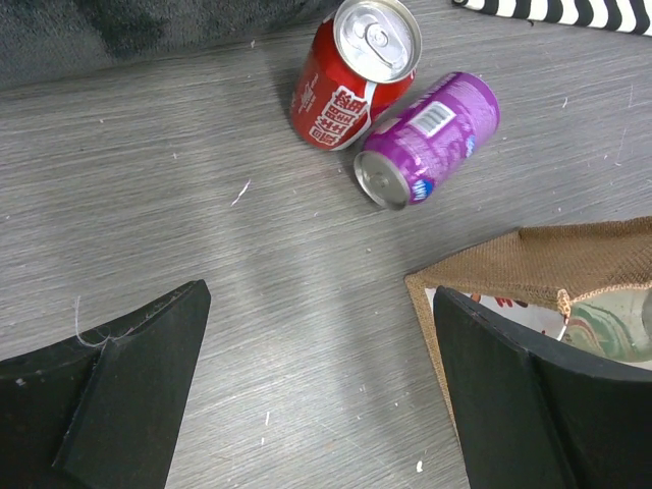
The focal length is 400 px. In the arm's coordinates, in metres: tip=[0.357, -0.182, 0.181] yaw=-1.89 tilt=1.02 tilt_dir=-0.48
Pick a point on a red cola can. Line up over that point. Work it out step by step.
Red cola can: at (365, 50)
Going straight down, the gripper lands at: (264, 291)
Error right in the picture ≈ 0.037 m
Error up in the picture ≈ 0.133 m
Picture right, in the arm's axes = (cos(yaw), sin(yaw)) = (cos(-1.89), sin(-1.89)) = (-0.314, -0.949)
Picture up, in the arm's axes = (-sin(yaw), cos(yaw)) = (0.949, -0.314)
Move = error right * picture right + error up * picture up = 0.037 * (-0.314, -0.949) + 0.133 * (0.949, -0.314) = (0.115, -0.077) m
Target = tip + move = (0.357, -0.182) + (0.115, -0.077) = (0.472, -0.259) m
Length of the move = sqrt(0.115^2 + (-0.077)^2) = 0.138 m
Already lined up (within 0.02 m)? 0.138 >= 0.02, so no
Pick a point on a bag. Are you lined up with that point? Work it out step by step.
Bag: at (542, 270)
Going straight down, the gripper lands at: (264, 291)
Error right in the picture ≈ 0.178 m
Error up in the picture ≈ 0.017 m
Picture right, in the arm's axes = (cos(yaw), sin(yaw)) = (cos(-1.89), sin(-1.89)) = (-0.314, -0.949)
Picture up, in the arm's axes = (-sin(yaw), cos(yaw)) = (0.949, -0.314)
Move = error right * picture right + error up * picture up = 0.178 * (-0.314, -0.949) + 0.017 * (0.949, -0.314) = (-0.040, -0.174) m
Target = tip + move = (0.357, -0.182) + (-0.040, -0.174) = (0.317, -0.356) m
Length of the move = sqrt((-0.040)^2 + (-0.174)^2) = 0.179 m
Lined up (within 0.02 m)? 0.179 >= 0.02, so no
